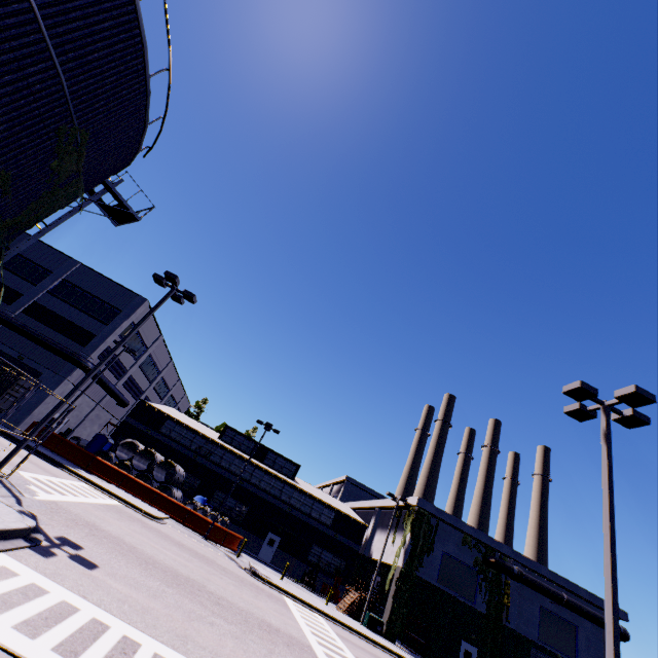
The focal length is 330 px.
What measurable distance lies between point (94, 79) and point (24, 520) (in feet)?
40.1

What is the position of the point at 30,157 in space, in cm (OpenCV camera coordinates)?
(-833, -478, 918)

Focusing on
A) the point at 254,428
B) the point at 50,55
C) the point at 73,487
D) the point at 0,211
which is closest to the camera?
the point at 50,55

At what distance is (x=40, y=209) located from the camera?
11039 mm

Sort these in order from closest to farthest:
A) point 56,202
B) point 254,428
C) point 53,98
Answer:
point 53,98 → point 56,202 → point 254,428

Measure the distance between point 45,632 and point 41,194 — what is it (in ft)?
38.2

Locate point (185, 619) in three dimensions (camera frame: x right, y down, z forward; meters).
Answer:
(-3.92, 7.93, 8.98)

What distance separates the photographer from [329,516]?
3741cm

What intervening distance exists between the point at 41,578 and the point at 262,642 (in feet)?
23.7

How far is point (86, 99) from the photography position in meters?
9.61

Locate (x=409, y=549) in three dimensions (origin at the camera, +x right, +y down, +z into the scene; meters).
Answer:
(7.13, 19.47, 29.05)

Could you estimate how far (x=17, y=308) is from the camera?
3048 centimetres

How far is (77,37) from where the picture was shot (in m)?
8.50

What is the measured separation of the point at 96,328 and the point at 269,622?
2955cm

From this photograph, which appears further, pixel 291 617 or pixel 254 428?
pixel 254 428

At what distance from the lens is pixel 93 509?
15.8 meters

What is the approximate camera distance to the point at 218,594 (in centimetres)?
1320

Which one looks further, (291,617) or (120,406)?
(120,406)

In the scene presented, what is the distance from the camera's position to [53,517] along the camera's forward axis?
1133cm

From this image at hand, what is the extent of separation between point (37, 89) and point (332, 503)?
140 ft

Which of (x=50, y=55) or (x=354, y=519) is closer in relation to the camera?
(x=50, y=55)

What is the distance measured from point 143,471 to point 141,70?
29.7 metres

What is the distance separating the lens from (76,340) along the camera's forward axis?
30.6 meters
